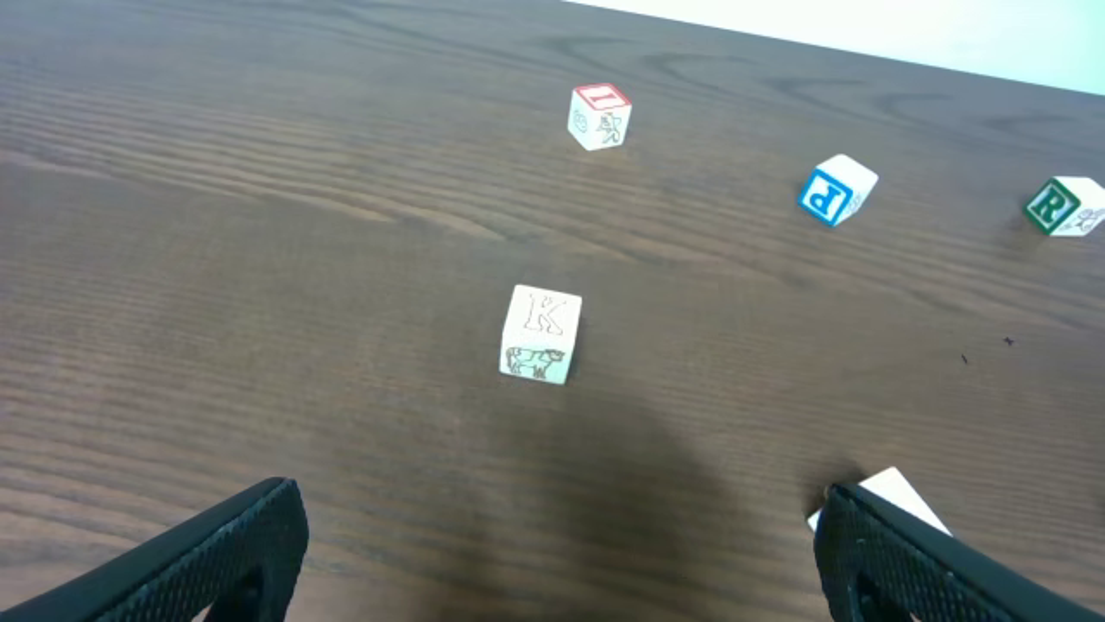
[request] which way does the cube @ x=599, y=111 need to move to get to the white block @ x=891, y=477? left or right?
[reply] Right
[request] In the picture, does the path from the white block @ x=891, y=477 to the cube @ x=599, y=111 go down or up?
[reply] Up
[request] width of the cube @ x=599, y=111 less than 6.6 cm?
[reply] Yes
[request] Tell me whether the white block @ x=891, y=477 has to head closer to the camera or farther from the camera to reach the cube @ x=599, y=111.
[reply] Farther
